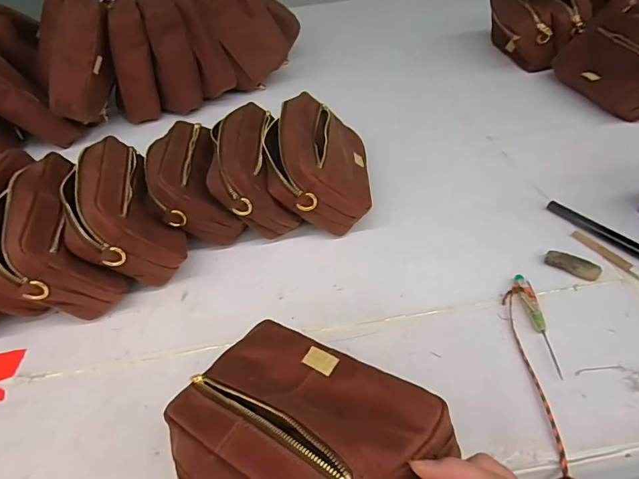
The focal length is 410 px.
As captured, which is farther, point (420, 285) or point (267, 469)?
point (420, 285)

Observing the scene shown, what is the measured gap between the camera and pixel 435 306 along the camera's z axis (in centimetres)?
43.7

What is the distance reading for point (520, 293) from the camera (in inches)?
17.02

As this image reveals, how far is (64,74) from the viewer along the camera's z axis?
648 millimetres

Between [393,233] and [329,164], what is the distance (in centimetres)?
12.6

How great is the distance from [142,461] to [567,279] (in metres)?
0.456

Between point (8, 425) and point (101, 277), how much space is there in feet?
0.508

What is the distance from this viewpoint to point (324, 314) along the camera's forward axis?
437 mm

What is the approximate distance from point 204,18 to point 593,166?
2.220ft

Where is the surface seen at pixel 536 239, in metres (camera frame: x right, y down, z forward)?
(0.261, 0.000, 0.505)

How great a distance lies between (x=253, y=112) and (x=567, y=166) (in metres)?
0.464

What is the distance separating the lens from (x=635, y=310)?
0.421 metres

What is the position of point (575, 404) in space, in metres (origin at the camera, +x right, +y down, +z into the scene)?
(0.217, 0.140, 0.355)

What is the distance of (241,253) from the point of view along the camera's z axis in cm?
50.8

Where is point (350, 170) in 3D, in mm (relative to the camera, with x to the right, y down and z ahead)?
(37, -85, 505)

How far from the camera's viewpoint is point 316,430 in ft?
0.765

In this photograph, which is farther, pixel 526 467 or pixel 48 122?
pixel 48 122

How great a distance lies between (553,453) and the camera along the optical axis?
0.325 meters

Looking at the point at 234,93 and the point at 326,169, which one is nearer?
the point at 326,169

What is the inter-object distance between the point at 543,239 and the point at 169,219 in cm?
44.5

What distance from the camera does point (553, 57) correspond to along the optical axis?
2.670 feet

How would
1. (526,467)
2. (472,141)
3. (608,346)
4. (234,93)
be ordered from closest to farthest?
(526,467) < (608,346) < (472,141) < (234,93)

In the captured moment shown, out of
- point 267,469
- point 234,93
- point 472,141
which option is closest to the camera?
point 267,469
